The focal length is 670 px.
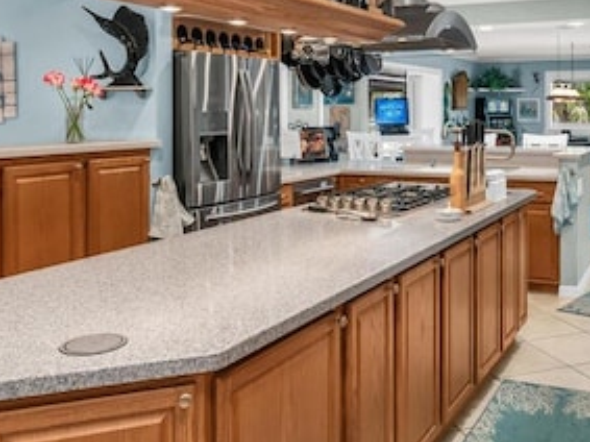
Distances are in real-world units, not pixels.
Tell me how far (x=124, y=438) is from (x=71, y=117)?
3460 mm

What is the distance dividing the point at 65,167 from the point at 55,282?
76.9 inches

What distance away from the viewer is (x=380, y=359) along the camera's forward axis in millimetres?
2108

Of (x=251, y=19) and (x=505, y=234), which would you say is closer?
(x=251, y=19)

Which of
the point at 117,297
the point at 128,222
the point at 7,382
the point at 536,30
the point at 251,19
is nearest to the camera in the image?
the point at 7,382

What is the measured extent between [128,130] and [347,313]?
118 inches

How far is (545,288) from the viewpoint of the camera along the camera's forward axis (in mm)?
4979

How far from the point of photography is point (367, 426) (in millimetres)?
2088

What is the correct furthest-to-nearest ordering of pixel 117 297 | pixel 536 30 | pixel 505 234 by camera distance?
pixel 536 30, pixel 505 234, pixel 117 297

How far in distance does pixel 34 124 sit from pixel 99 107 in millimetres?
729

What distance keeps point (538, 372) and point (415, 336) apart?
58.6 inches

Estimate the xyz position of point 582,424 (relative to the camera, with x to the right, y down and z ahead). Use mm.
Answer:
(1263, 880, 2904)

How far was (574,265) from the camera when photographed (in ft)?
15.9

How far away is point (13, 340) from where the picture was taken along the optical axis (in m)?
1.51

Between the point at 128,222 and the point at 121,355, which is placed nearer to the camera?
the point at 121,355

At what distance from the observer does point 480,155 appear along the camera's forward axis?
10.3 ft

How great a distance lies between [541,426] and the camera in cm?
292

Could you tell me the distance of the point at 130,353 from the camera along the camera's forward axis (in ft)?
4.65

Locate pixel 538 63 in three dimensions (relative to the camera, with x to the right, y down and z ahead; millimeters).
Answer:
(4550, -2920, 11666)

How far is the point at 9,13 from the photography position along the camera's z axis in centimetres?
497

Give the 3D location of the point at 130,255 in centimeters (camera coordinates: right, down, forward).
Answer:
(-53, 10, 236)

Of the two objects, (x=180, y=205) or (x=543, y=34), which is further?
(x=543, y=34)

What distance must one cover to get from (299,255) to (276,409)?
694 millimetres
